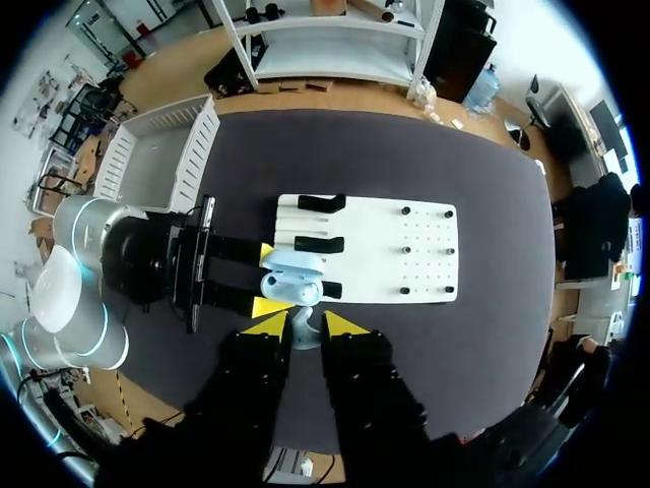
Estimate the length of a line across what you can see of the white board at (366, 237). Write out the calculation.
True size ≈ 15.5 cm
Edge pixels: (364, 302), (368, 198)
Size in pixels = √((368 − 364)² + (302 − 198)²) = 104 px
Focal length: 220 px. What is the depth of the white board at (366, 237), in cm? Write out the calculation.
Depth = focal length × true size ÷ size in pixels = 220 × 15.5 ÷ 104 = 32.8 cm
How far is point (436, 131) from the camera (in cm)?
33.6
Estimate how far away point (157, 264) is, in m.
0.133
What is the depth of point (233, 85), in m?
1.196
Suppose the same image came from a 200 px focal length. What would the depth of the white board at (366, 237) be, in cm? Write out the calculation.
Depth = focal length × true size ÷ size in pixels = 200 × 15.5 ÷ 104 = 29.8 cm
